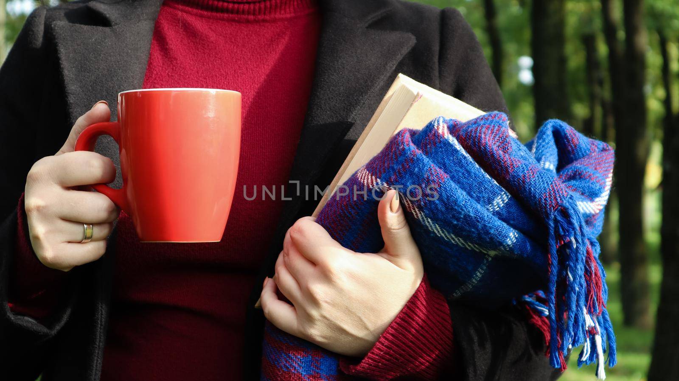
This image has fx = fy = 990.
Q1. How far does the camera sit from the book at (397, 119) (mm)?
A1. The depth is 717 mm.

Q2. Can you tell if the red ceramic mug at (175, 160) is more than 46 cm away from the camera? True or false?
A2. true

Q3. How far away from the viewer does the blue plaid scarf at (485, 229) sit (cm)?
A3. 67.1 cm or so.

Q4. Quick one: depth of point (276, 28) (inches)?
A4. Depth: 35.5 in.

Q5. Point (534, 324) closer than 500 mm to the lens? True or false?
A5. false

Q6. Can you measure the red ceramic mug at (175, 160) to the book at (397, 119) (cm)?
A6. About 16.1 cm.

